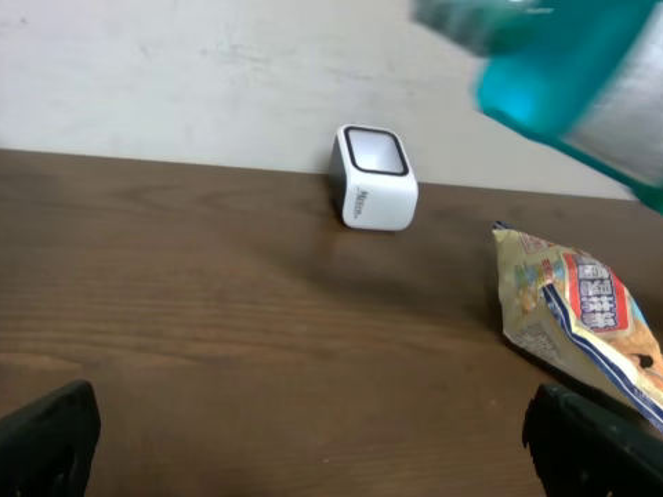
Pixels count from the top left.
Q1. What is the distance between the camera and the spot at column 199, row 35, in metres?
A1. Approximately 0.509 m.

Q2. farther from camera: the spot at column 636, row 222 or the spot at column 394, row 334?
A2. The spot at column 636, row 222.

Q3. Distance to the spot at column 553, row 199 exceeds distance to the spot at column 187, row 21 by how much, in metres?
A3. Approximately 0.271 m.

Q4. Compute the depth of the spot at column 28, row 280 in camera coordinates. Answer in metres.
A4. Approximately 0.344 m.

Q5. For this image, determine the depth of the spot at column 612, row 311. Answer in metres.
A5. Approximately 0.363 m.

